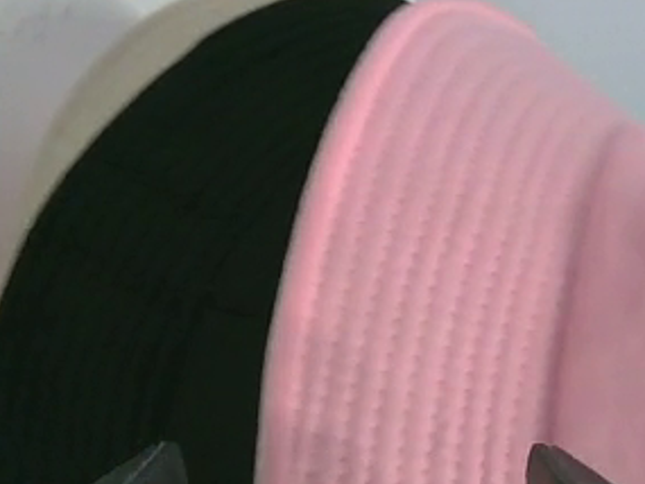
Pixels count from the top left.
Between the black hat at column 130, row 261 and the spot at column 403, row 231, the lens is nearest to the spot at column 403, row 231.
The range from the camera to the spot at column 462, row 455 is 6.9 inches.
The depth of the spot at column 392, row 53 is 7.6 inches.
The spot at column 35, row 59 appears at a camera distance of 14.3 inches.
